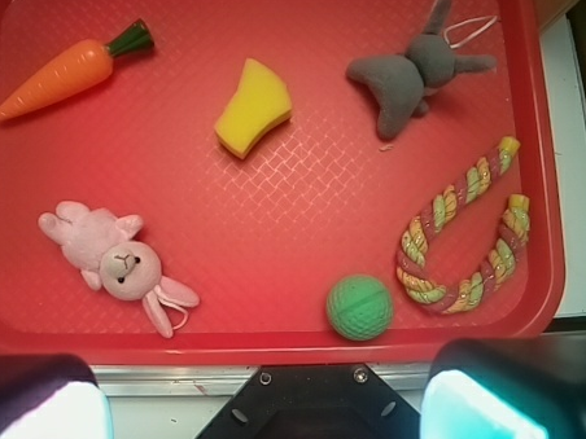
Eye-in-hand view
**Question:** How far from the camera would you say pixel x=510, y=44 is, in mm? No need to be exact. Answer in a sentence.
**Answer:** It's 314 mm away.

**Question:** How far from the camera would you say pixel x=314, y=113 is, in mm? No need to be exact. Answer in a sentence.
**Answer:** It's 300 mm away.

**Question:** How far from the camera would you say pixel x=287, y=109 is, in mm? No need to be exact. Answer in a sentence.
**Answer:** It's 268 mm away.

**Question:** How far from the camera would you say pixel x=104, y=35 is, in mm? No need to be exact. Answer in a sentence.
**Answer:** It's 301 mm away.

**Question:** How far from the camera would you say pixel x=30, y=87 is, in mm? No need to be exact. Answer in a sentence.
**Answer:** It's 272 mm away.

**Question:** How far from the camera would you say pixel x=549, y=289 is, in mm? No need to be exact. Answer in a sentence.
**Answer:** It's 282 mm away.

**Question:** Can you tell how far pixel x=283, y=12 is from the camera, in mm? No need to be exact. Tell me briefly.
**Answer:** 309 mm from the camera.

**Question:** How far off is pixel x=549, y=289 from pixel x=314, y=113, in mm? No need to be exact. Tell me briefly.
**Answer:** About 194 mm, straight-line.

